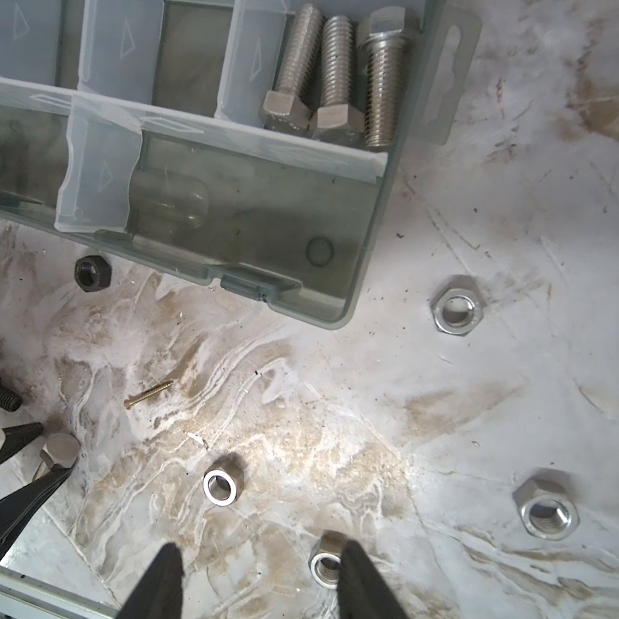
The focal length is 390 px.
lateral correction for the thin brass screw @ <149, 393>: left
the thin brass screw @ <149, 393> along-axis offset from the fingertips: 161 mm
